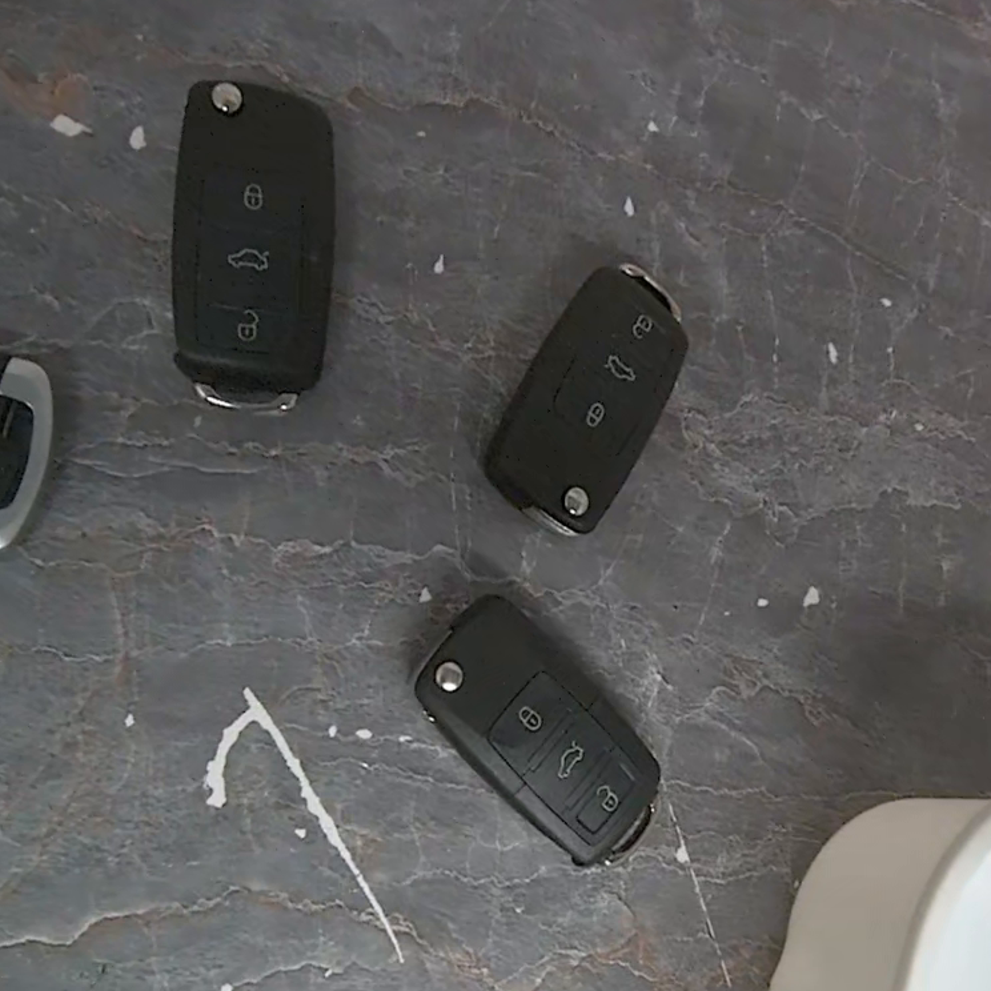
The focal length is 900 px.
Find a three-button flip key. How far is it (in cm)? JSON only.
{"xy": [589, 401], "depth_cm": 22.1}
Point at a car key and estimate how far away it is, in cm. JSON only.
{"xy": [509, 695], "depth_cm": 20.9}
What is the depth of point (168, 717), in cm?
20.0
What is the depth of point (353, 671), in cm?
21.4
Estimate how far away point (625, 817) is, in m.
0.218
